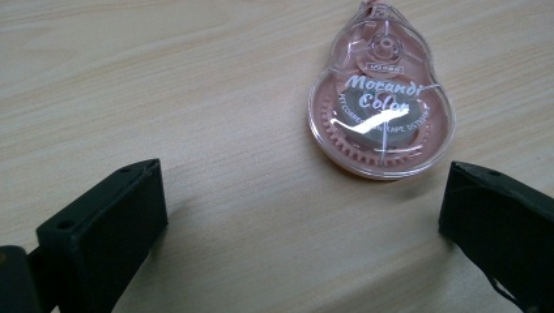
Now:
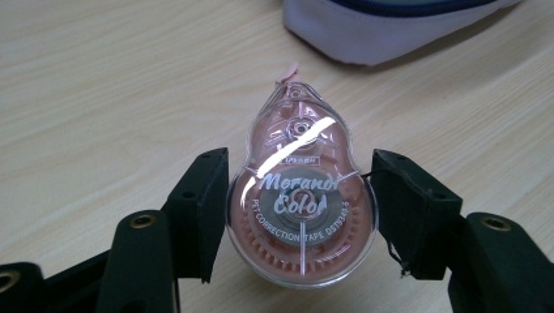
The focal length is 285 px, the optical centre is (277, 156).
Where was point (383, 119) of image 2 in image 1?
[518, 13]
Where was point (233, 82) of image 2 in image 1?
out of view
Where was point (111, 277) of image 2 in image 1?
on the gripper
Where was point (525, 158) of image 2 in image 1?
out of view
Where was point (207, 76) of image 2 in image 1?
out of view
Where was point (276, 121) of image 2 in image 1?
moved
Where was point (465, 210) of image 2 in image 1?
out of view
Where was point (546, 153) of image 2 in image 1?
out of view
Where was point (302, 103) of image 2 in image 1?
moved
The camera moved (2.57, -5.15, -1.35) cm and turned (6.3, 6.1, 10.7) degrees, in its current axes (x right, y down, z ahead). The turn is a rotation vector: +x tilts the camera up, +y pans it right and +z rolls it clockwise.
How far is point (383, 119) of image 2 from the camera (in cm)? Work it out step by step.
Match in image 1: (518, 13)
Lens distortion: small
Corrected for the turn = (518, 13) rotated by (-6.3, -6.1, -10.7) degrees = (436, 25)
Shift in y = 25 − 119 = -94 px
Pixels from centre = 25 − 156 = -131 px
Depth = (focal length × move down − pixels from centre × move ahead) / shift = (285 × (-5.15) − (-131) × (-1.35)) / (-94) = (-1467.75 − 176.85) / (-94) = -1644.6 / (-94) = 17.5 cm
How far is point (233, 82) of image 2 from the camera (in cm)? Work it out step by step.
Match in image 1: out of view, so can't triangulate
Estimated depth ≈ 19.3 cm
